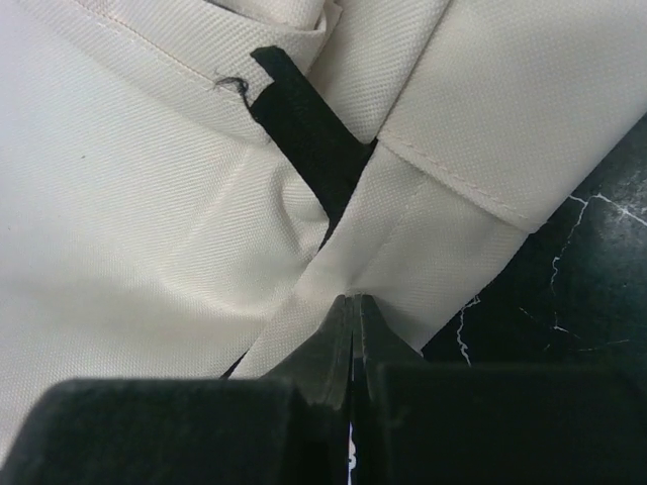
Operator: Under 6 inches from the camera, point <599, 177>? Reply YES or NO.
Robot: YES
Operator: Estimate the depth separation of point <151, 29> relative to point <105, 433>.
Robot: About 3.5 inches
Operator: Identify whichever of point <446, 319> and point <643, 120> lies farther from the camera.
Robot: Point <446, 319>
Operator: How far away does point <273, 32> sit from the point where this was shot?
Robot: About 4.4 inches
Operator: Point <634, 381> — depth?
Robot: About 4.6 inches
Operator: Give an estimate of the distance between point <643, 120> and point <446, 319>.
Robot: About 2.9 inches
